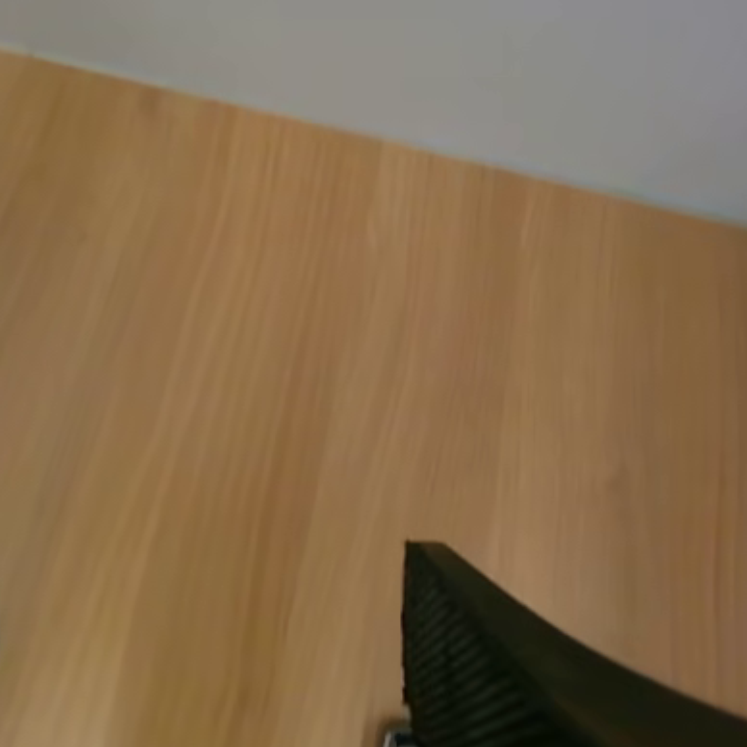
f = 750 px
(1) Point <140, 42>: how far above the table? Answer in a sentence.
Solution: Measured up from the table, point <140, 42> is at 1.1 inches.
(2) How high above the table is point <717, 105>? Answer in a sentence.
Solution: Point <717, 105> is 3.0 inches above the table.
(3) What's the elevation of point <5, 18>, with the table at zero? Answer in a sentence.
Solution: Relative to the table, the height of point <5, 18> is 0.9 inches.
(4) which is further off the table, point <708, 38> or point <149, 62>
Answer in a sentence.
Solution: Of point <708, 38> and point <149, 62>, point <708, 38> is higher.
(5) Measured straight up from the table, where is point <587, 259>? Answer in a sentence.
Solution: Measured up from the table, point <587, 259> is at 0.0 inches.
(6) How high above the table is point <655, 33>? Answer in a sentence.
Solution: Relative to the table, the height of point <655, 33> is 4.1 inches.
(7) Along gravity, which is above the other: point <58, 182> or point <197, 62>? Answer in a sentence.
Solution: Of point <58, 182> and point <197, 62>, point <197, 62> is higher.
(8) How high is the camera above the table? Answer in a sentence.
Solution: The camera is 13.2 inches above the table.
